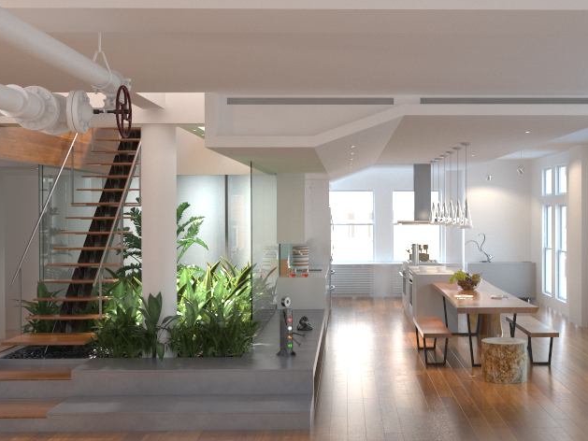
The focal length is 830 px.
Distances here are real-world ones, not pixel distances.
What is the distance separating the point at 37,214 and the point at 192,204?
2.30 m

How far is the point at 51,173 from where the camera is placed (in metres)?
9.91

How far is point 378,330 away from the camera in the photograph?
39.4 feet

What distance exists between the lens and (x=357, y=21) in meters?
3.78

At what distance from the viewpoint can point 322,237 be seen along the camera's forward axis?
46.1 feet

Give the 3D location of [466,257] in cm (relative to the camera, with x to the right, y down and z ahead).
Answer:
(337, 72, 1593)

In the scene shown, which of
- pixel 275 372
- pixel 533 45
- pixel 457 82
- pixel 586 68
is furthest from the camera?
pixel 275 372

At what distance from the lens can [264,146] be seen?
6739 mm

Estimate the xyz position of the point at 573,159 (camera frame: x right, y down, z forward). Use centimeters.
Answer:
(427, -94, 1237)

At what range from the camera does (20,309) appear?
8461 mm

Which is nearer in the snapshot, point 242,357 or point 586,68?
point 586,68

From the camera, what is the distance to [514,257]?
15.9m

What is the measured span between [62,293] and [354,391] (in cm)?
413

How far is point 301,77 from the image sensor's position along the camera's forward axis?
19.4 ft

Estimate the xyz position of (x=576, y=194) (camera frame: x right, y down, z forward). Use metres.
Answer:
(4.26, -0.39, 12.22)

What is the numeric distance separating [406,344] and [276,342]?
2.60 m

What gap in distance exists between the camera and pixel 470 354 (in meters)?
9.12

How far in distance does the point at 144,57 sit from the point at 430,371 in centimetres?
513

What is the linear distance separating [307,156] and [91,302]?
290 cm

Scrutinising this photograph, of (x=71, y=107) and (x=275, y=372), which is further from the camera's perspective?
(x=275, y=372)

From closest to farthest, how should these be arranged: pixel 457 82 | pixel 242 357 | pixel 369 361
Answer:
pixel 457 82 → pixel 242 357 → pixel 369 361

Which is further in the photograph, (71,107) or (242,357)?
(242,357)

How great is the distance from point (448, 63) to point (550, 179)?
395 inches
